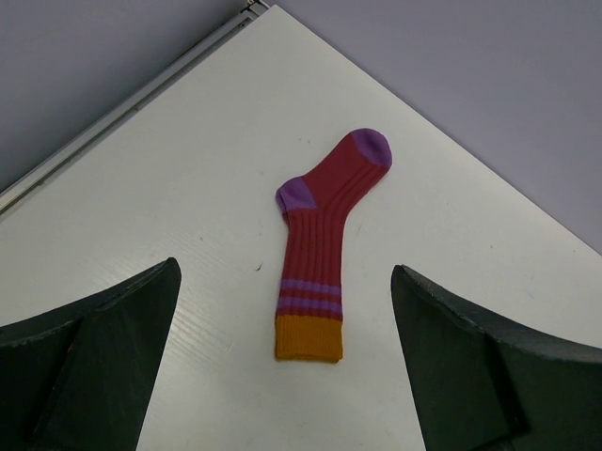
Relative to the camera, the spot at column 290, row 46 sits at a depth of 57.0 centimeters.
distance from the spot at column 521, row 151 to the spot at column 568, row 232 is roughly 18.2 centimeters
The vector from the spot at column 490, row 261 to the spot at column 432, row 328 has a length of 49.8 centimeters.
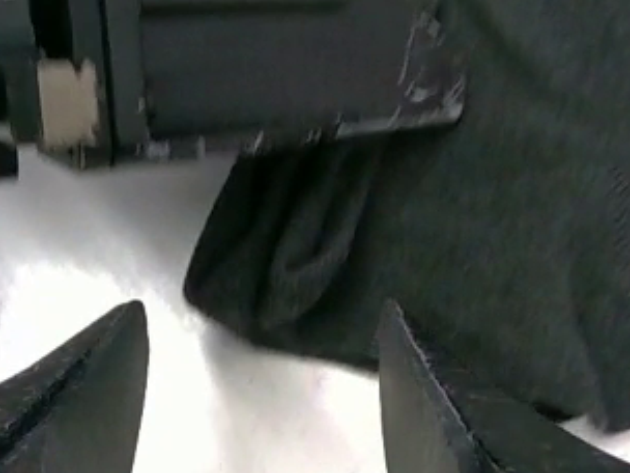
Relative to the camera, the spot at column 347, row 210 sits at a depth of 17.1 centimeters.
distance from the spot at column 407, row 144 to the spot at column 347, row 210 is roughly 2.0 centimeters
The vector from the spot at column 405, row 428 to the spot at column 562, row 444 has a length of 3.2 centimeters.
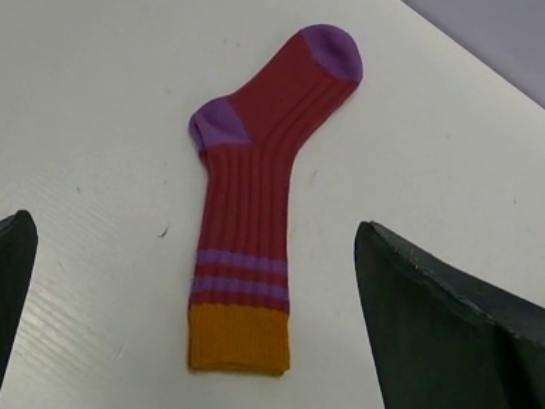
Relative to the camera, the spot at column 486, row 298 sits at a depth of 9.7 centimeters.
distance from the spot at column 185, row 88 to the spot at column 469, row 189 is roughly 29.2 centimeters
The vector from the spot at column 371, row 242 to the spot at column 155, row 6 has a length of 40.9 centimeters.
